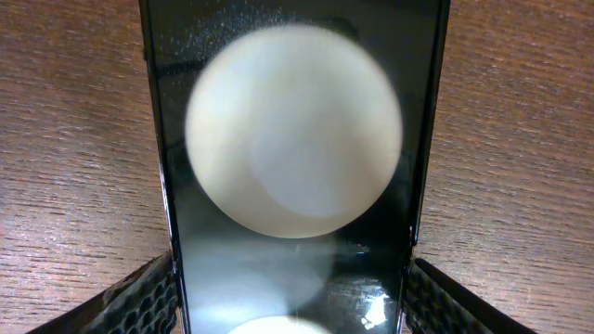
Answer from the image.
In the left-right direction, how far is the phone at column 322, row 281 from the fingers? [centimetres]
right: 0.8 centimeters

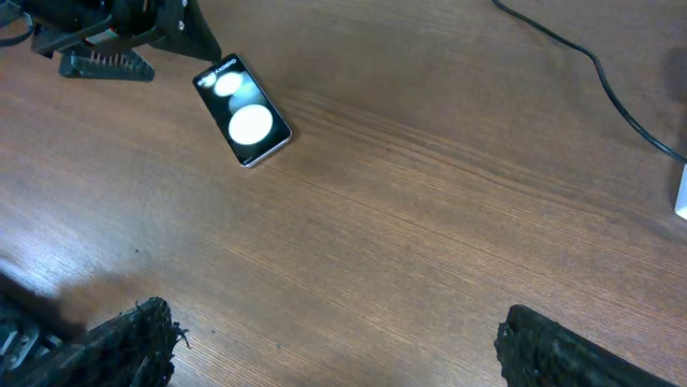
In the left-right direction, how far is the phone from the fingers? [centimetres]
left: 10.8 centimeters

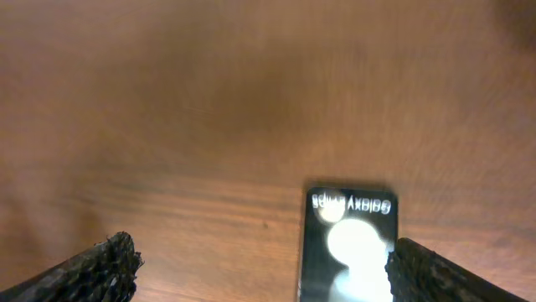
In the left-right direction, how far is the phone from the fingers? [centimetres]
right: 6.7 centimeters

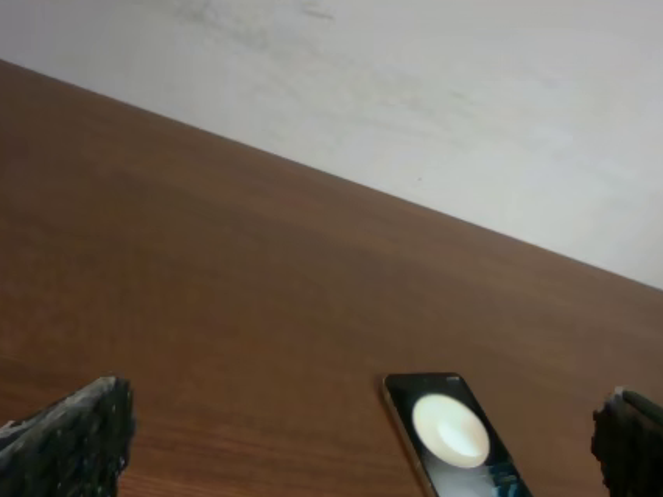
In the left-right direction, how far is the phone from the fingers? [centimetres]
right: 6.0 centimeters

